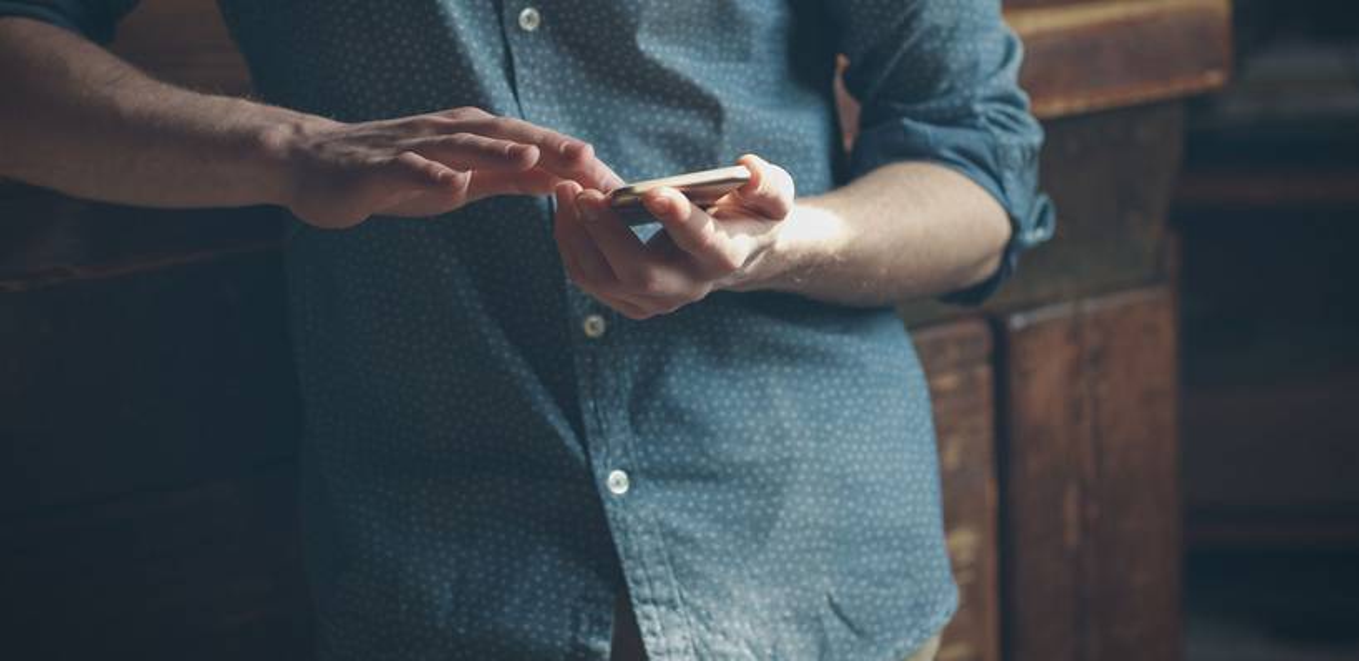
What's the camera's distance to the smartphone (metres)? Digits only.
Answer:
1.42
